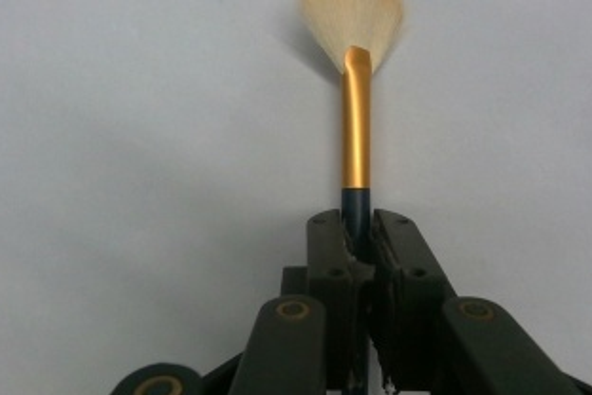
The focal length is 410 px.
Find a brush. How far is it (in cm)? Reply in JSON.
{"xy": [353, 25], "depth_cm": 8.8}
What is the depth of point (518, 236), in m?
0.109
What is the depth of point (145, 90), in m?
0.114
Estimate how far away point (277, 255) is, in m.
0.112
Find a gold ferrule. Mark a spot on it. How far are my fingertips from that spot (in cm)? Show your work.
Where the fingertips would meet: at (350, 259), depth ~ 11.2 cm
Gold ferrule: at (355, 76), depth ~ 9.0 cm
Forward = object depth - fingertip depth = 9.0 - 11.2 = -2.2 cm
Right of the fingertips ~ -0.1 cm
Down from the fingertips ~ -4.1 cm
Straight-line distance = sqrt(forward**2 + right**2 + down**2) = sqrt((-2.2)**2 + (-0.1)**2 + (-4.1)**2) = 4.7 cm
